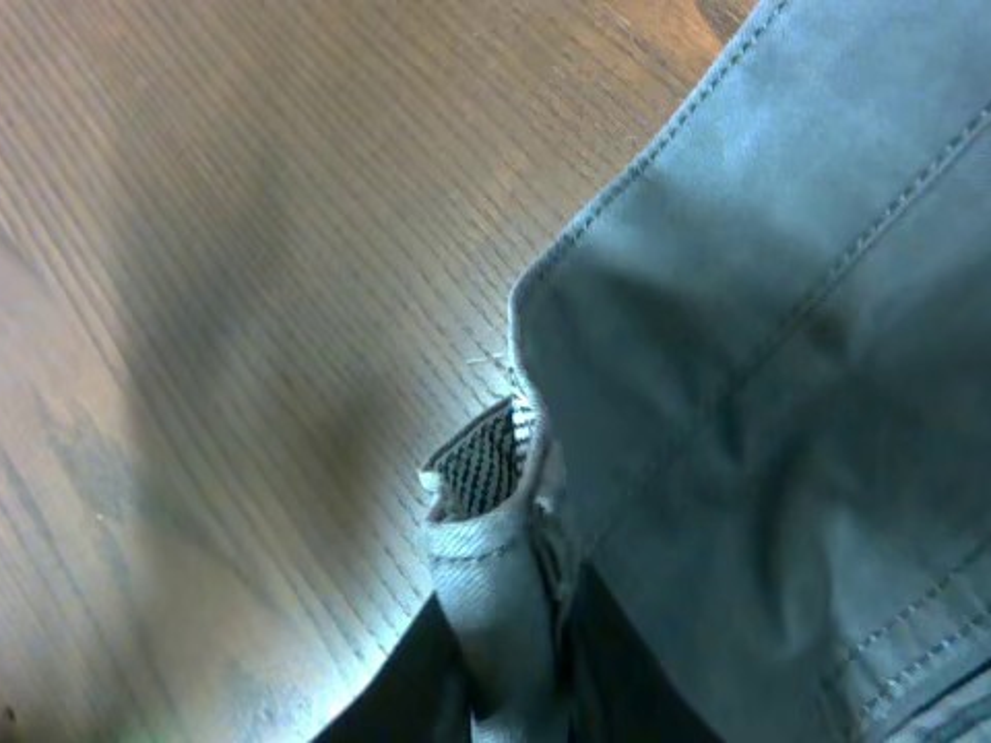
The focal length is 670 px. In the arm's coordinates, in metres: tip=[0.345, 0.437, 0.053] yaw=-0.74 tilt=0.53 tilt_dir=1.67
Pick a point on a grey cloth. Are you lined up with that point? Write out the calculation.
Grey cloth: at (851, 312)
Going straight down, the gripper lands at: (622, 515)
Error right in the image: about 0.042 m
Error up in the image: about 0.043 m
Image right, in the arm's axes = (cos(yaw), sin(yaw)) = (cos(-0.74), sin(-0.74)) = (0.738, -0.674)
Image up, in the arm's axes = (-sin(yaw), cos(yaw)) = (0.674, 0.738)
Move = error right * image right + error up * image up = 0.042 * (0.738, -0.674) + 0.043 * (0.674, 0.738) = (0.060, 0.003) m
New position = tip + move = (0.345, 0.437) + (0.060, 0.003) = (0.405, 0.440) m
Length of the move = sqrt(0.060^2 + 0.003^2) = 0.060 m
Lined up (within 0.02 m)? 0.060 >= 0.02, so no
